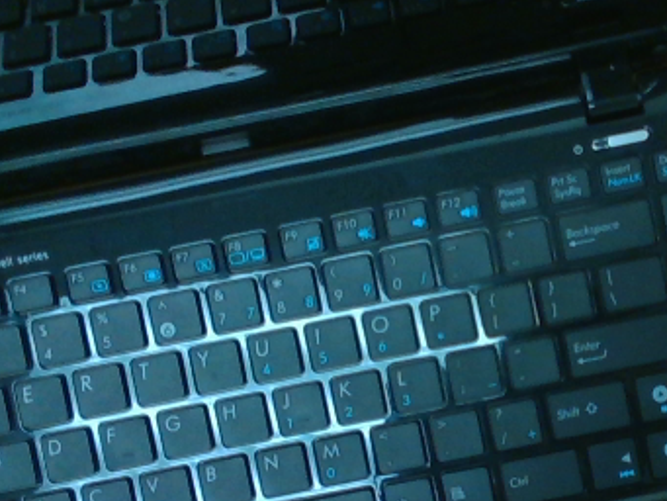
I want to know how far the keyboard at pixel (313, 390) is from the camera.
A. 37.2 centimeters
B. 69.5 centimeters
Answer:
A. 37.2 centimeters
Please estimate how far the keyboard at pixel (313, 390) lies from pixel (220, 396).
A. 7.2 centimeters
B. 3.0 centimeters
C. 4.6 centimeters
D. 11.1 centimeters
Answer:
B. 3.0 centimeters
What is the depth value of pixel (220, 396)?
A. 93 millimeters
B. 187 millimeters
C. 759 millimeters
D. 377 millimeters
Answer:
D. 377 millimeters
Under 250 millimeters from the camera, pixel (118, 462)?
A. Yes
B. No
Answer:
B. No
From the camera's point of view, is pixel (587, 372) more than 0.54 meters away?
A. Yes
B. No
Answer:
B. No
